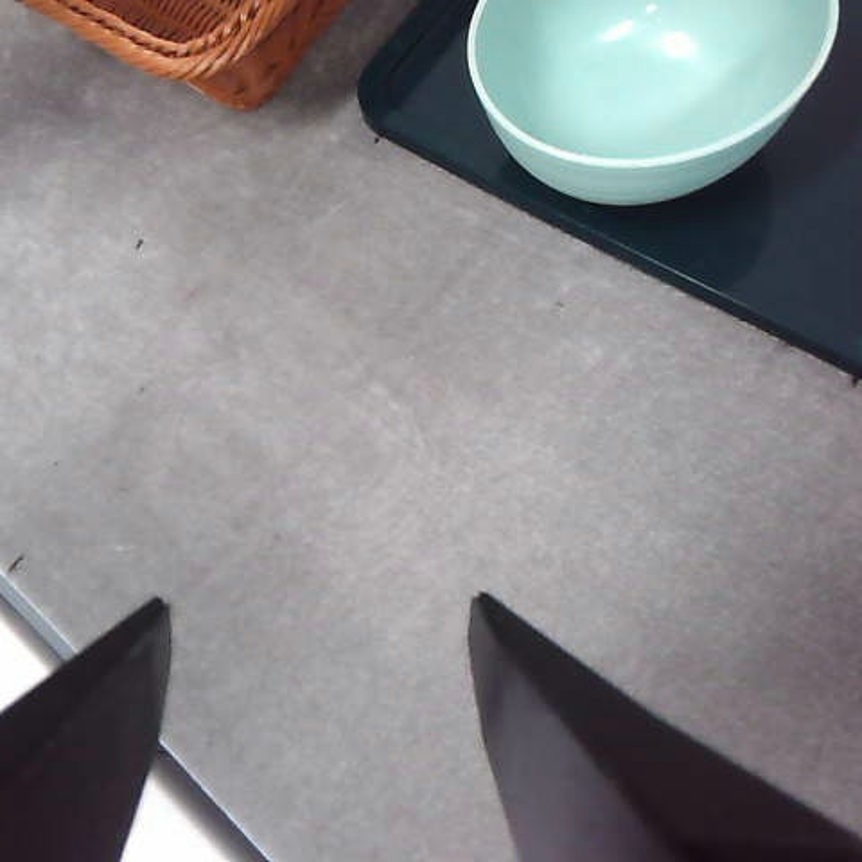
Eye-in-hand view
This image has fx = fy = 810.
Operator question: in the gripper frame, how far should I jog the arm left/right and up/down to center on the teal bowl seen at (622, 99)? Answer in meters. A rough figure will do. In the tool frame, pointing the fingers straight at the teal bowl seen at (622, 99) calls for a shift of 0.13 m to the right and 0.08 m up.
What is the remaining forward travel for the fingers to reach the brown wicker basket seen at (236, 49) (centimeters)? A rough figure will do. Around 26 cm to go.
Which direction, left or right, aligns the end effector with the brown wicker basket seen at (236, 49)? Easy: left.
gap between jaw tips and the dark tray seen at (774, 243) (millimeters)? Something like 263 mm.
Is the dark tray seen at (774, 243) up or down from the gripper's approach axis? For pointing at the dark tray seen at (774, 243), the required vertical shift in the gripper's own frame is up.
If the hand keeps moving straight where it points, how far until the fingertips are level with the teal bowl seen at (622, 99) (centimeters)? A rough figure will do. About 26 cm, forward only.
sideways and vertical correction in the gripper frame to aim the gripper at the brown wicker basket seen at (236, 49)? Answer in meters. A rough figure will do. It's 0.03 m to the left and 0.10 m up.
